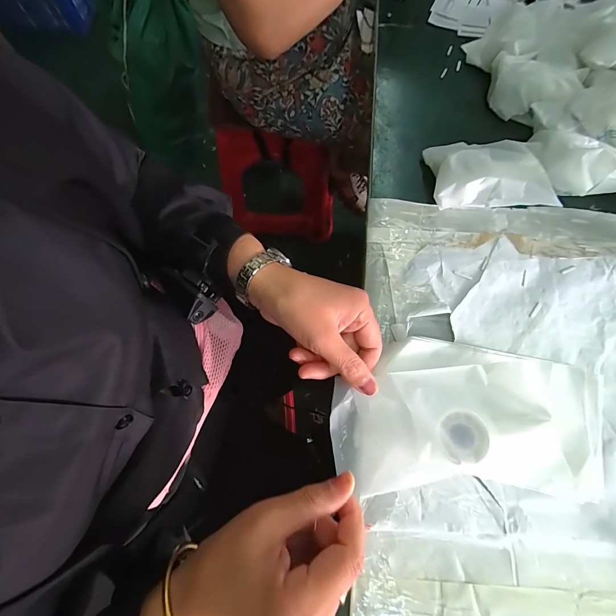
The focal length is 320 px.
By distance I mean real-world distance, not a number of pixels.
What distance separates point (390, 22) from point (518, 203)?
360 mm

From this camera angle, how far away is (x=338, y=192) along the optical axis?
1.099m

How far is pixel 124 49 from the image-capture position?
908mm

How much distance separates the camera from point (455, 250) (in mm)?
362

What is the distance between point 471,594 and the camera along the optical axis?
0.268 meters

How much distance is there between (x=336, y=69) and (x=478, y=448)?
0.704 meters

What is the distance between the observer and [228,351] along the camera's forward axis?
379 mm

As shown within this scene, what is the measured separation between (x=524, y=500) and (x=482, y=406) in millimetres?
92

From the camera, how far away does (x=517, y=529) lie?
0.916 feet

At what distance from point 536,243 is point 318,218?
0.935m

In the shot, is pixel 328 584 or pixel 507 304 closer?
pixel 328 584

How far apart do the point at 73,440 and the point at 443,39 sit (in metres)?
0.648

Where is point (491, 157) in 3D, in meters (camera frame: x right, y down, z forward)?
(0.207, -0.170, 0.364)

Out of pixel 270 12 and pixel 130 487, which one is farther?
pixel 270 12

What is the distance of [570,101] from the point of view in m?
0.371

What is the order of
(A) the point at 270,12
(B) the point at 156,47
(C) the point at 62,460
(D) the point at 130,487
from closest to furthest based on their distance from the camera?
(C) the point at 62,460, (D) the point at 130,487, (A) the point at 270,12, (B) the point at 156,47

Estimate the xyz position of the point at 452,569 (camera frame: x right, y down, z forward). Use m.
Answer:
(0.122, 0.221, 0.272)

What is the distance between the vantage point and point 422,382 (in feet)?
0.941

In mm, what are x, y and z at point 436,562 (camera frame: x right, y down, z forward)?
(110, 217, 275)

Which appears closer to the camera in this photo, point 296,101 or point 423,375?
point 423,375

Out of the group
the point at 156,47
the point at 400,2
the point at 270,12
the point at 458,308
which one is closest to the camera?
the point at 458,308

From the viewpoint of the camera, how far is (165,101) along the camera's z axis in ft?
3.319

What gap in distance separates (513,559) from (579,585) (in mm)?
55
